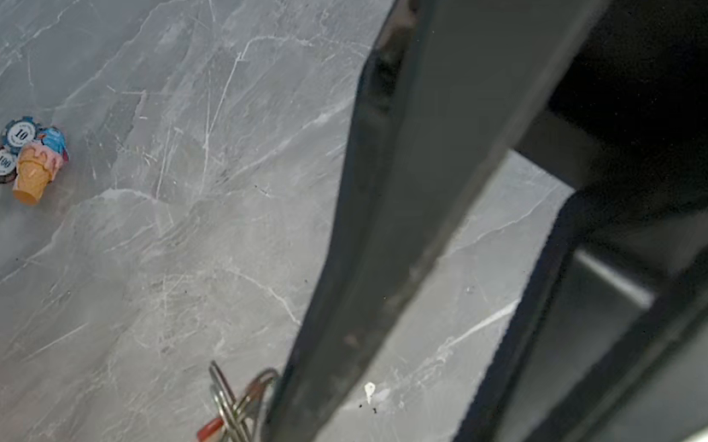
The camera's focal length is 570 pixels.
the spot at pixel [118, 369] depth value:
0.426 m.
depth reading for the spot at pixel [131, 371]:
0.427 m.
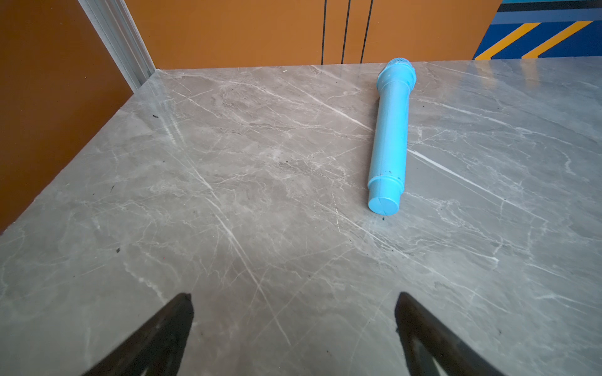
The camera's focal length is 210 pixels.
the spot at pixel [164, 99] depth value:
0.340 m.
depth reading for the spot at pixel [377, 259]:
0.169 m.
